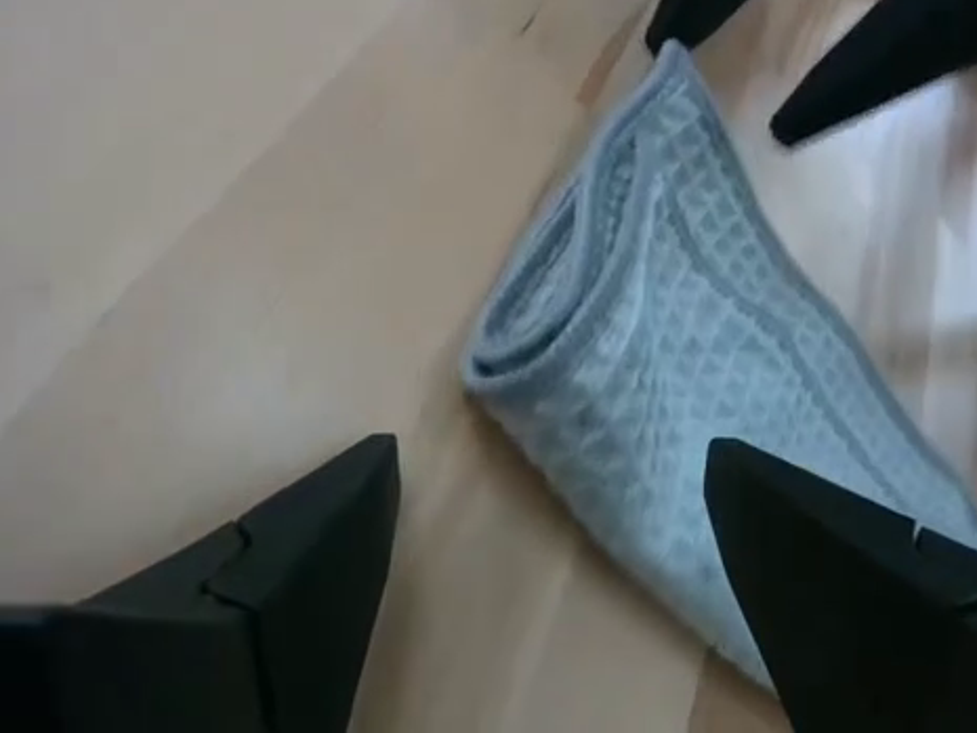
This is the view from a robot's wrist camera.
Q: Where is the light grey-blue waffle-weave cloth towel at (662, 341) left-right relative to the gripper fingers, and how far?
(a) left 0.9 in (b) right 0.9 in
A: b
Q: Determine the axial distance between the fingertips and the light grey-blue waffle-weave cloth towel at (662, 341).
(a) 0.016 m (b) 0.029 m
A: b
